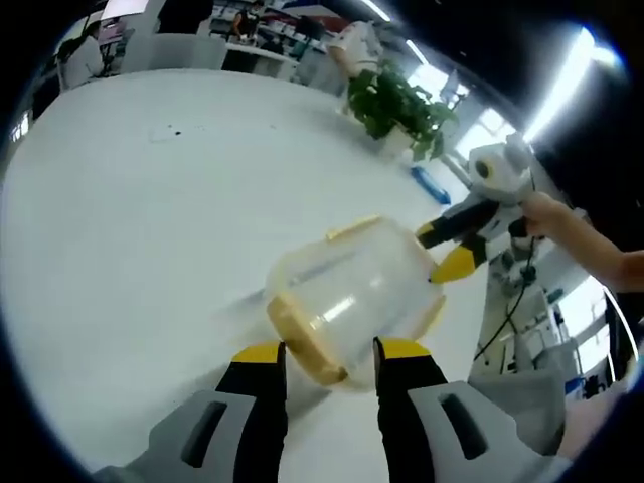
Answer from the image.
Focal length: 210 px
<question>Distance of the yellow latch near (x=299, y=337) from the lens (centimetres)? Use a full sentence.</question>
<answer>In camera coordinates, the yellow latch near (x=299, y=337) has a depth of 11 cm.</answer>
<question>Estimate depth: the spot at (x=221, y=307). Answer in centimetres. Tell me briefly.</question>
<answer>The depth at the spot at (x=221, y=307) is 16 cm.</answer>
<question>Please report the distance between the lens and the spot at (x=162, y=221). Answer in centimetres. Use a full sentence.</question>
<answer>In camera coordinates, the spot at (x=162, y=221) has a depth of 17 cm.</answer>
